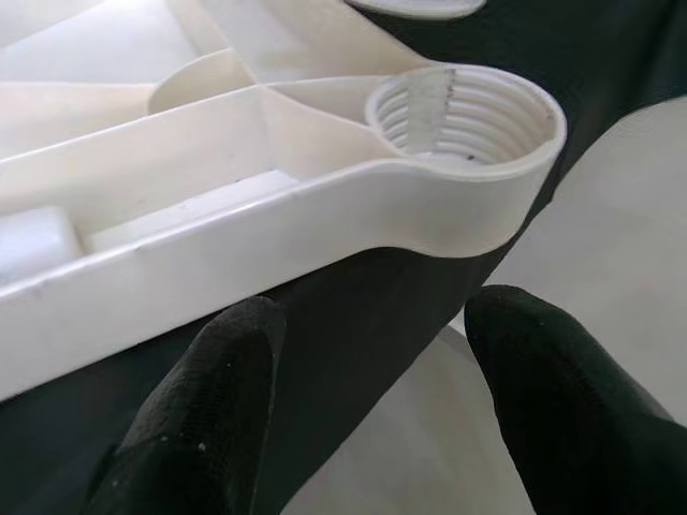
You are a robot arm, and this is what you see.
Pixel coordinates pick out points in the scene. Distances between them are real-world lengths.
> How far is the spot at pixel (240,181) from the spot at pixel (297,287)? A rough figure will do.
0.06 meters
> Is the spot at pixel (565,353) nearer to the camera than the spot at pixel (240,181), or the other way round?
The spot at pixel (565,353)
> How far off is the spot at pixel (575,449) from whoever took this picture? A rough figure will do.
0.06 meters
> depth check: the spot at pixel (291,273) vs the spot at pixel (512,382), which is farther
The spot at pixel (291,273)
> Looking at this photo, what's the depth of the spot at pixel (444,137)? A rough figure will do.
0.16 meters
